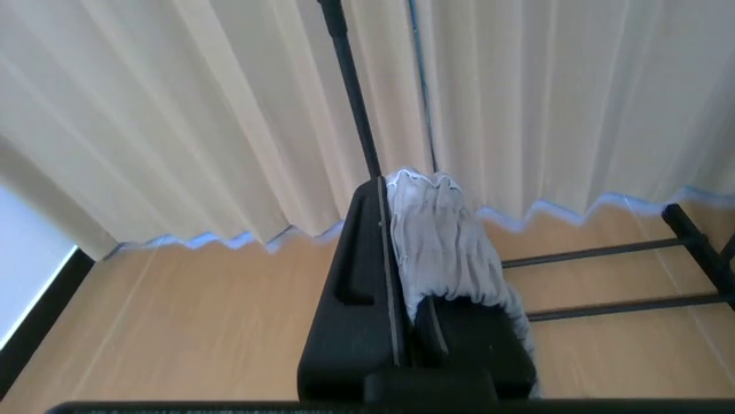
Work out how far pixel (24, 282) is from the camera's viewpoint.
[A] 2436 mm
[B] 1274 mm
B

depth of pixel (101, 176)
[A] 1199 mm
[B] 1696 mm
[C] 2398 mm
A

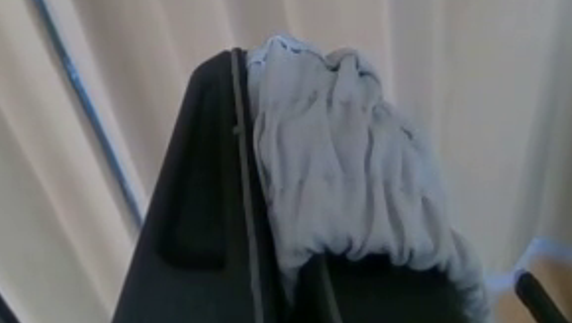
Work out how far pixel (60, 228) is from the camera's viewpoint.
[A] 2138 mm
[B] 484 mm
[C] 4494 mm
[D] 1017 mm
D

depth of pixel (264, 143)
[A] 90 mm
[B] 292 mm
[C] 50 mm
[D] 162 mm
A

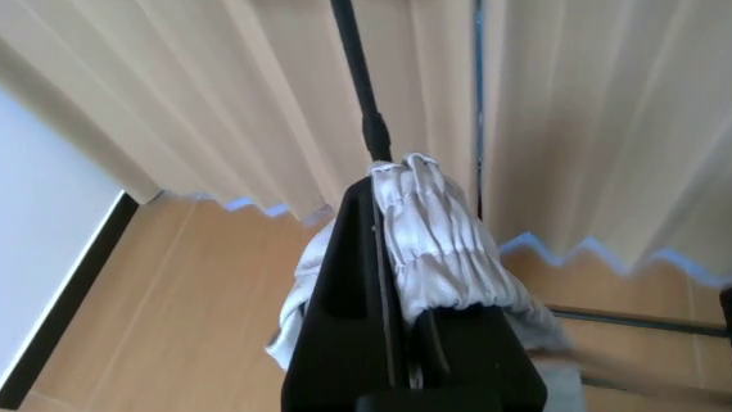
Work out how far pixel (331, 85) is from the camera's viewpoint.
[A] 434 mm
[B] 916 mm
B

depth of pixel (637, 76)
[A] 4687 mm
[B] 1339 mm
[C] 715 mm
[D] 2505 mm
C

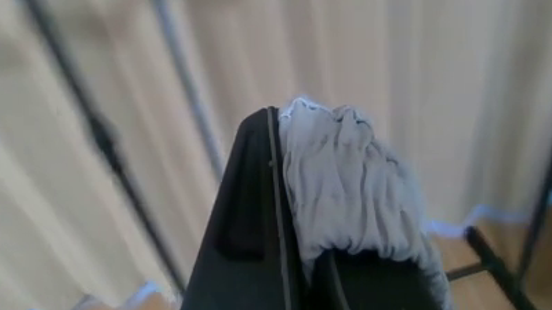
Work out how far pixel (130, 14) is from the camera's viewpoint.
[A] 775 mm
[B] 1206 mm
A

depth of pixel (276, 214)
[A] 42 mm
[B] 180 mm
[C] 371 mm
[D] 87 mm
D

